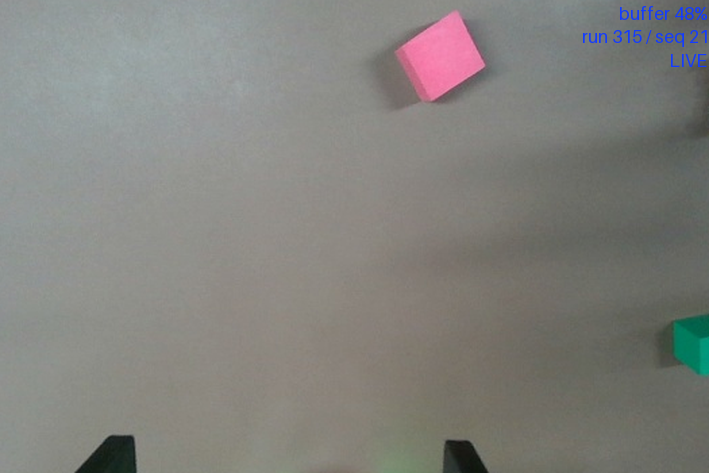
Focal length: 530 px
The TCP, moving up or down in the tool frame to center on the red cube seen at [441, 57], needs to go 23.6 centimeters up.
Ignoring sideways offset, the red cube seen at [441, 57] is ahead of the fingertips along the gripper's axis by 35.5 centimeters.
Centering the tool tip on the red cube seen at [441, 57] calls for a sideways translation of 12.2 centimeters to the right.
